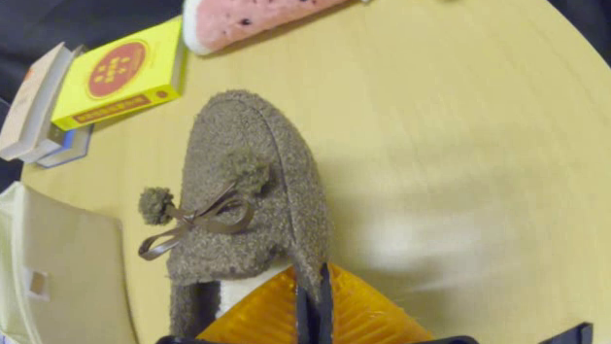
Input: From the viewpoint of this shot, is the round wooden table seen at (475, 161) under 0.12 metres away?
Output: no
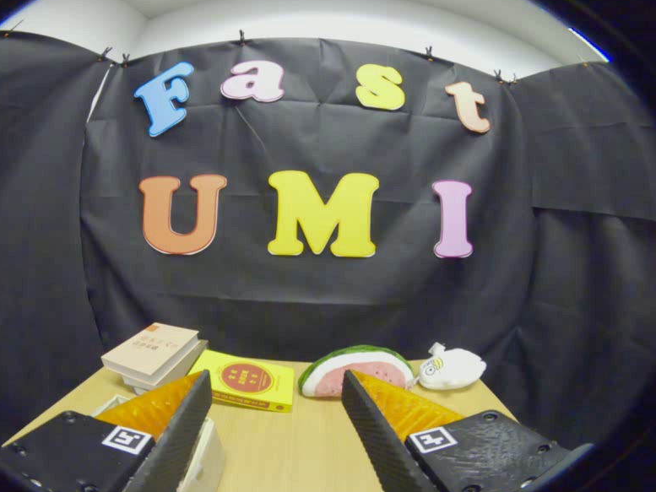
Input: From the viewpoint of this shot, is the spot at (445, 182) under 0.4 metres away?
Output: no
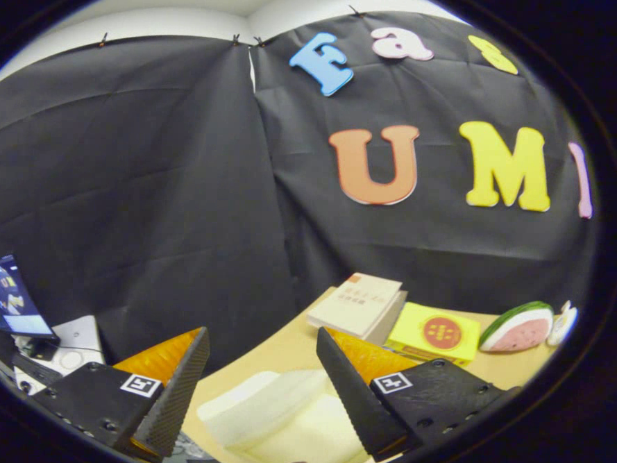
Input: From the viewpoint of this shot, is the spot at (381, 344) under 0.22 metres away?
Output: no
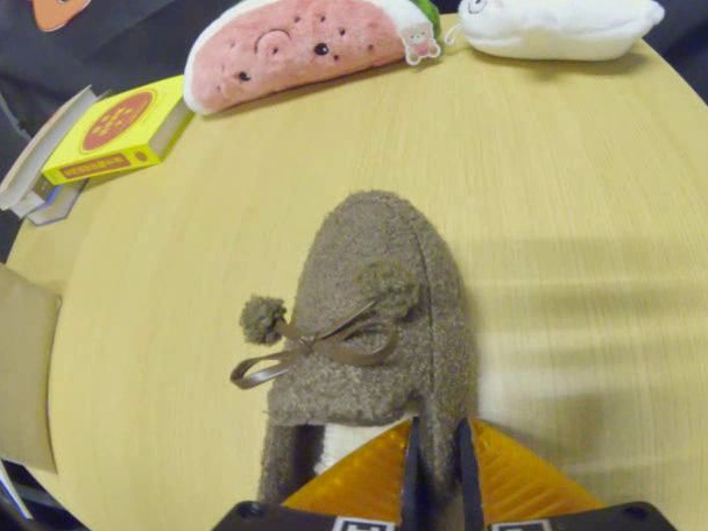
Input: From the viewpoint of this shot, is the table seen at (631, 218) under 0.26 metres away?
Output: yes
